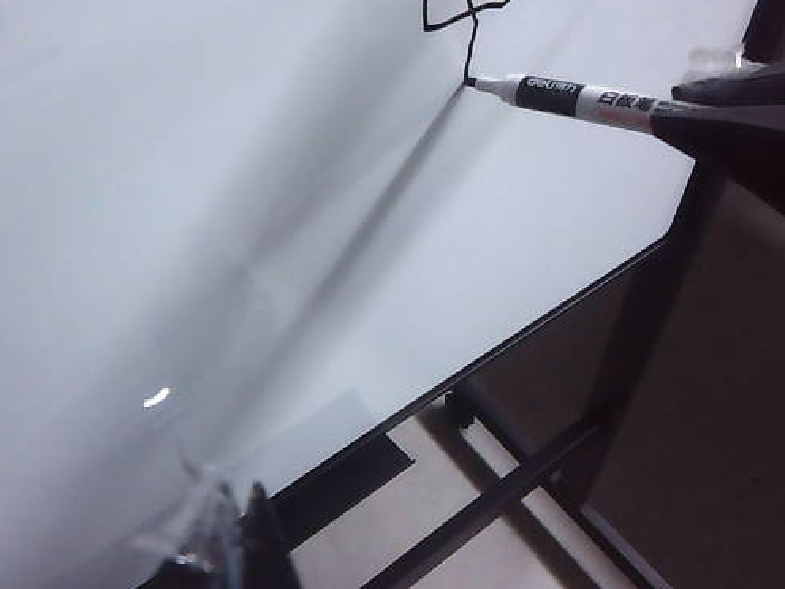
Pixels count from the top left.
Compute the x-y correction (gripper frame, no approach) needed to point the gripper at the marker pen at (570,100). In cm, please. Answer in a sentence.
It's 12.0 cm to the right and 2.4 cm down.

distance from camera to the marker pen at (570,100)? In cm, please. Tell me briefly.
About 30.7 cm.

